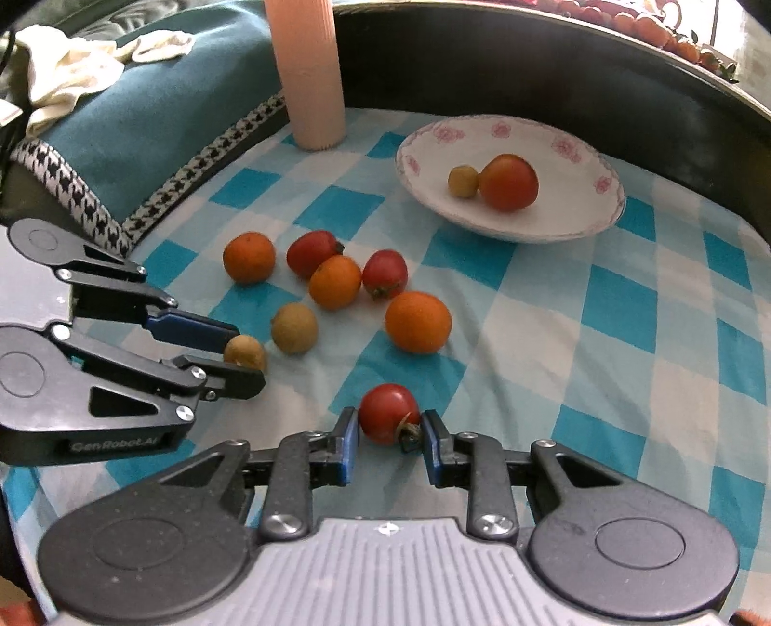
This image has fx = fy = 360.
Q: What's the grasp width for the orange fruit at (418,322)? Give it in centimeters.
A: 3.5 centimetres.
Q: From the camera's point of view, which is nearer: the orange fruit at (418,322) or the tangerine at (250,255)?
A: The orange fruit.
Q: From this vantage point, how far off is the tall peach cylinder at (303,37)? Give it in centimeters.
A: 22.4 centimetres.
